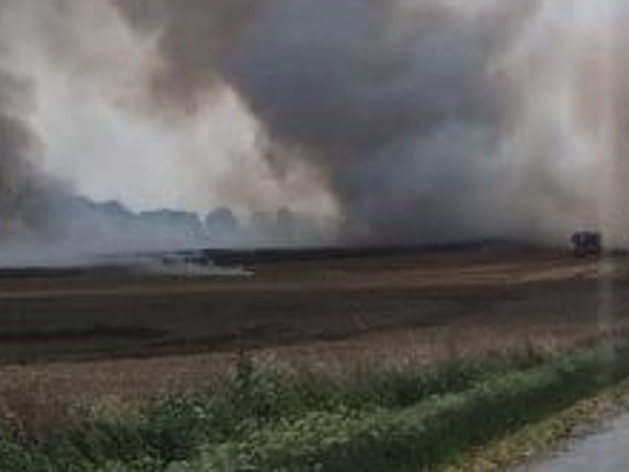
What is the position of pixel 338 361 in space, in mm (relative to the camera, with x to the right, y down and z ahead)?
(460, 2234, 27852)

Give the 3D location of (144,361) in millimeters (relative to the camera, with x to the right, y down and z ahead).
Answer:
(-4820, 3595, 45447)

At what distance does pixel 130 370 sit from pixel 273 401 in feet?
54.5

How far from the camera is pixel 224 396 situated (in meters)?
21.1

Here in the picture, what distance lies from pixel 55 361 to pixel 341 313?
23.5 m

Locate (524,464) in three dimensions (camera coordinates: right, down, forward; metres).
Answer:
(2.66, 2.88, 19.55)

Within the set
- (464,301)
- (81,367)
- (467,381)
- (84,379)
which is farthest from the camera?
(464,301)

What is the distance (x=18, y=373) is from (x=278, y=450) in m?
23.5

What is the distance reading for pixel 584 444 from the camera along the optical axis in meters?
21.6

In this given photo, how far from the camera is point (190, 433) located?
1881 cm

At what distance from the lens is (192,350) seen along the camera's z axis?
54.7 metres

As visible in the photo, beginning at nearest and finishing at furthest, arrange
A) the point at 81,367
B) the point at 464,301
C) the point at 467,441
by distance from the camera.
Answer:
1. the point at 467,441
2. the point at 81,367
3. the point at 464,301

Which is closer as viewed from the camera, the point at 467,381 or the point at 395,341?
the point at 467,381

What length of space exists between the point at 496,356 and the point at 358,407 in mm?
9314

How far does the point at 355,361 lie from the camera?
1087 inches

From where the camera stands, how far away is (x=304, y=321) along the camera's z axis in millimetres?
66987

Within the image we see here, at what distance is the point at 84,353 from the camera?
186 feet

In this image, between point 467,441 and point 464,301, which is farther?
point 464,301

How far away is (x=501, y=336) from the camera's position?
39413 mm

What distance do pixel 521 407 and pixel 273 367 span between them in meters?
4.04

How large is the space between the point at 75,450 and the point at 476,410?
7276 mm

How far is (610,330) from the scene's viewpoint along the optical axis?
43259mm

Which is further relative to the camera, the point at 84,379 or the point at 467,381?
the point at 84,379
